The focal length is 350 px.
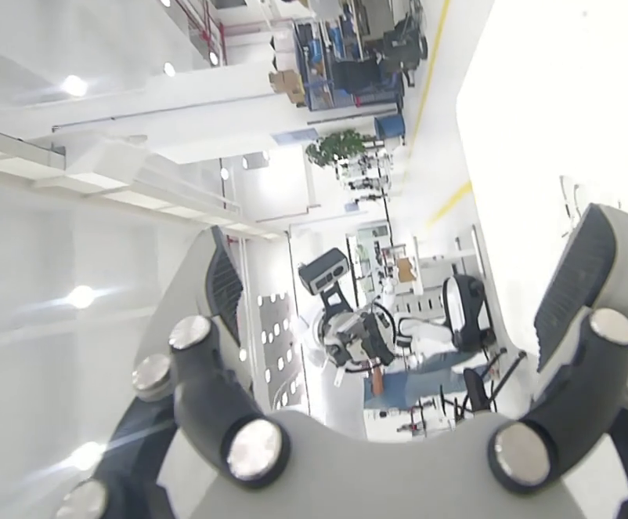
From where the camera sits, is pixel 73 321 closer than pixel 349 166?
Yes

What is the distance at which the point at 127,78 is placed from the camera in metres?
6.091

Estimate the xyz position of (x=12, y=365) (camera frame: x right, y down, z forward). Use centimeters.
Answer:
(-320.2, 106.8, 495.7)

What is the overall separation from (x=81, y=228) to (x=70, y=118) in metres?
1.588

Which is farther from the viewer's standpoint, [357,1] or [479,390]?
[357,1]

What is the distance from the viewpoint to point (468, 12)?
206.7 centimetres

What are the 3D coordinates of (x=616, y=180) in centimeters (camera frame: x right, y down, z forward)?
(30.5, -7.7, 28.7)

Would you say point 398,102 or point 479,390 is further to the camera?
point 398,102

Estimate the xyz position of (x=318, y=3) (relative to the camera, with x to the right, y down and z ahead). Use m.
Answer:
(0.036, -3.057, 3.813)

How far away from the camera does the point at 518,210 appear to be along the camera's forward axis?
53.8cm

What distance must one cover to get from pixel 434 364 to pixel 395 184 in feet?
14.534

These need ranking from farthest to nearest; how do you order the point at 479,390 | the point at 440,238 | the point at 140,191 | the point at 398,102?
the point at 140,191, the point at 398,102, the point at 440,238, the point at 479,390

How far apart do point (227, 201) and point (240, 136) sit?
94.65 inches

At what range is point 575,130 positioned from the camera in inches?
13.15

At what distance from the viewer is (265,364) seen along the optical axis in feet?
25.319

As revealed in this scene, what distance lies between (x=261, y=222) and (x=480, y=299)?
583.6 centimetres

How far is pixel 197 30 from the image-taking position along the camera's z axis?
661.3cm

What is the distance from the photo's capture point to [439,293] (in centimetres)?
376.0

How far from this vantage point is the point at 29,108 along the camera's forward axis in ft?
17.055

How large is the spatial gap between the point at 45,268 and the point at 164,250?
74.18 inches

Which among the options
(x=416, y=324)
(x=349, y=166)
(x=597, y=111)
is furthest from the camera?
(x=349, y=166)

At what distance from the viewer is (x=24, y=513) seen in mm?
4764

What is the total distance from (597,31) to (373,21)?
4261mm
